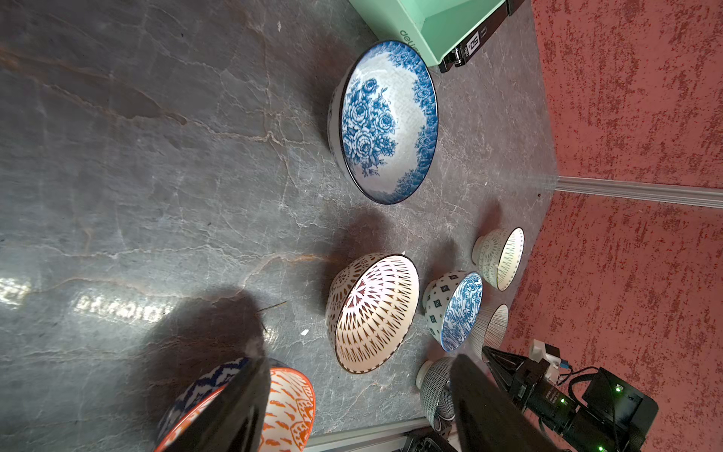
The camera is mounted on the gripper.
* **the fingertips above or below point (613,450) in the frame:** above
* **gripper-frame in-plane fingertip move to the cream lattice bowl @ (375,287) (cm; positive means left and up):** [-1.9, -10.6]
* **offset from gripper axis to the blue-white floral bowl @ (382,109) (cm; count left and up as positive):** [-2.4, 7.0]
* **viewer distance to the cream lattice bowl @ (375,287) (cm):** 29.3
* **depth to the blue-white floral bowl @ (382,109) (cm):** 25.0
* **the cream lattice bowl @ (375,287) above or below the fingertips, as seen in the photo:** above
